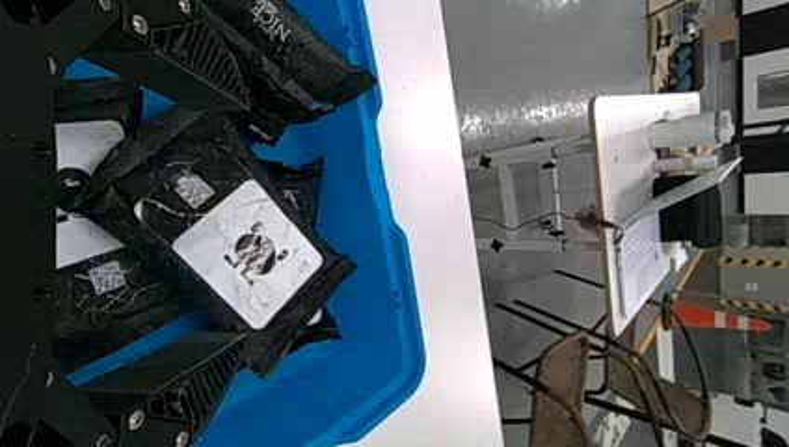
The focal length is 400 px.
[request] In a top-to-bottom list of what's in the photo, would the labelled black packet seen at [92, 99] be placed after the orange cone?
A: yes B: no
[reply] B
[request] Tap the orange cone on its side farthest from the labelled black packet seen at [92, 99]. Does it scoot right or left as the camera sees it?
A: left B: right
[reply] A
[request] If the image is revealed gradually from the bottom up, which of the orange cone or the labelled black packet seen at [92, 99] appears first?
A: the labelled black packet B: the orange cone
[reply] B
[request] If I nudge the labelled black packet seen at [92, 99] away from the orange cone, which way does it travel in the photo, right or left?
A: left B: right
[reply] A
